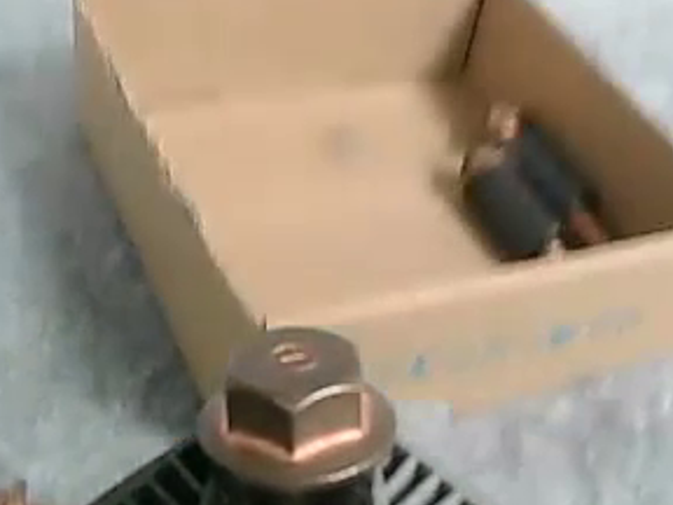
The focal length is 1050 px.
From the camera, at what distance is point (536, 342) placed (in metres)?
0.286

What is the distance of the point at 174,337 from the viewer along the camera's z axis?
0.994ft

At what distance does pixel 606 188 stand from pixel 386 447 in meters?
0.253

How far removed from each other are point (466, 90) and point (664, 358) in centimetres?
13.4

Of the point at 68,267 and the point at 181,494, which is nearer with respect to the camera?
the point at 181,494

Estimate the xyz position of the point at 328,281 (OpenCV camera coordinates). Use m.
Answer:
(-0.003, 0.009, 0.335)

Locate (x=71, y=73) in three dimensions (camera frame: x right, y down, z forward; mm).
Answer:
(-100, -67, 395)

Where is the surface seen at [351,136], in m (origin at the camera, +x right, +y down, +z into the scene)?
(0.006, -0.044, 0.399)

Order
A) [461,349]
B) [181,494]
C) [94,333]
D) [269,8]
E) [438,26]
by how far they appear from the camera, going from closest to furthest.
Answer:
[181,494], [461,349], [94,333], [269,8], [438,26]

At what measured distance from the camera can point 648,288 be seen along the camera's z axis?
0.296 m

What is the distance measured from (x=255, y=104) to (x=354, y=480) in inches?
11.20

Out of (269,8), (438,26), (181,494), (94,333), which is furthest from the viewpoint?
(438,26)

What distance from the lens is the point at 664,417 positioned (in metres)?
0.326

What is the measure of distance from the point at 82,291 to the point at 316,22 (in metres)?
0.129

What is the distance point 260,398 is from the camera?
0.111 meters

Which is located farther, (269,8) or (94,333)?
(269,8)

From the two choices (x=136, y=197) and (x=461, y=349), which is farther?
(x=136, y=197)

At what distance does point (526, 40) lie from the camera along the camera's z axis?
0.379 meters

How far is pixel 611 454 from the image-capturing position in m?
0.309

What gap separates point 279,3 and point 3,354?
0.152 m

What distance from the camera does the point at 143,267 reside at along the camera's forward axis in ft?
1.053

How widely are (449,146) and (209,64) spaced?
9.9cm

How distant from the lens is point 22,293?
0.305 metres
